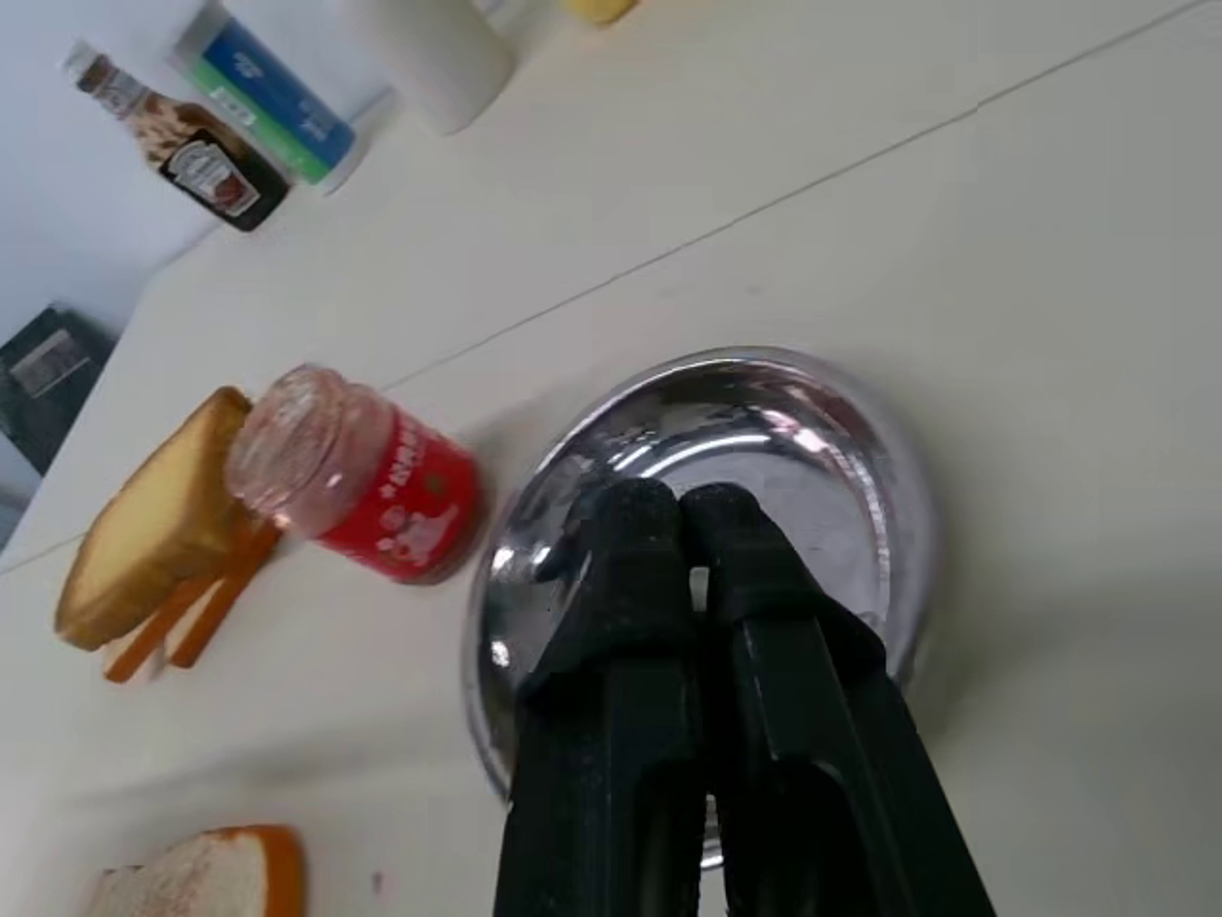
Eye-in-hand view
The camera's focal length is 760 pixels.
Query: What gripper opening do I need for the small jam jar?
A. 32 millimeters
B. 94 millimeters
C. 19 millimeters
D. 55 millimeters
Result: D
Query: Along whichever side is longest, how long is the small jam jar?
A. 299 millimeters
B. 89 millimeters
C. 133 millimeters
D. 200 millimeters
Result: B
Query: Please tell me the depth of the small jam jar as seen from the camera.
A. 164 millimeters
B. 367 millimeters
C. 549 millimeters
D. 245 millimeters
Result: D
